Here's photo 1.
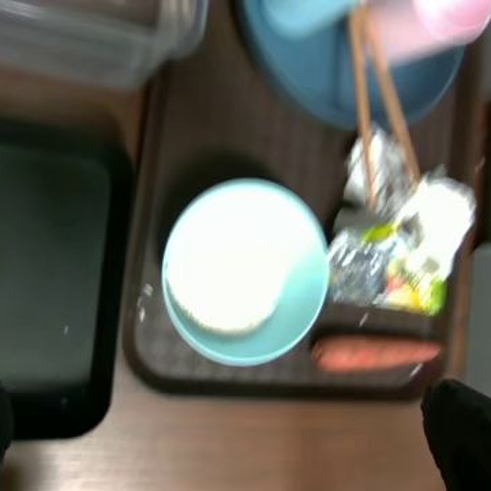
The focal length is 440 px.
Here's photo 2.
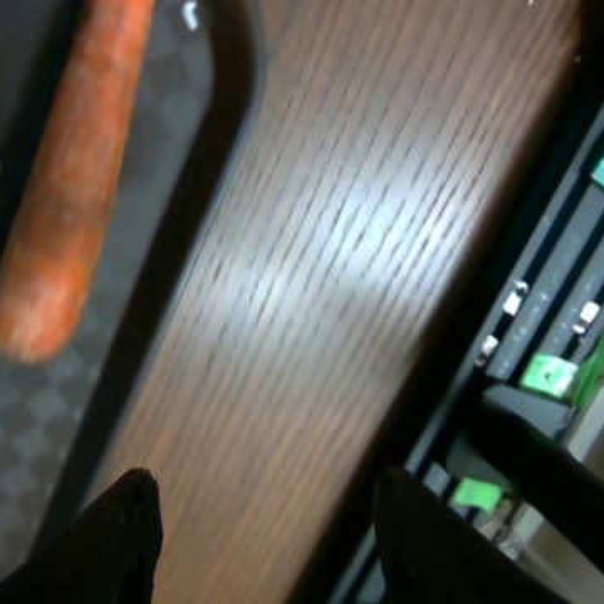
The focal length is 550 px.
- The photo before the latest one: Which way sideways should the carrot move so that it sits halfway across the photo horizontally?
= left
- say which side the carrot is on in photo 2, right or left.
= left
